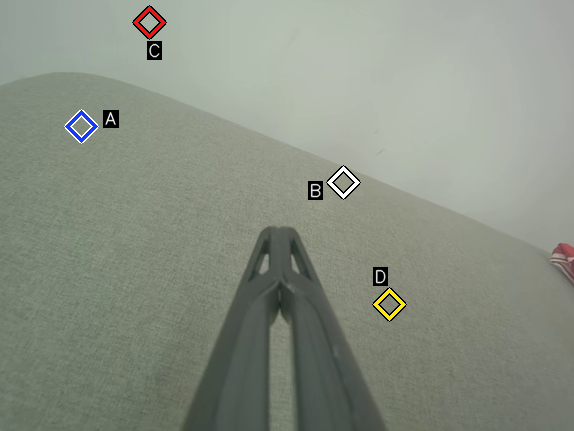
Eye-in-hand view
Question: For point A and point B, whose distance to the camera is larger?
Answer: point B

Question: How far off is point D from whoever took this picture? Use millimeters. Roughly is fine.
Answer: approximately 259 millimeters

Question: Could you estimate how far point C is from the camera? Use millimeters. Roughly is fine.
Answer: approximately 542 millimeters

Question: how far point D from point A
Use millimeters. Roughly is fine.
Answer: approximately 349 millimeters

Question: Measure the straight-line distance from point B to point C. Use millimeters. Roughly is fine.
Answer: approximately 477 millimeters

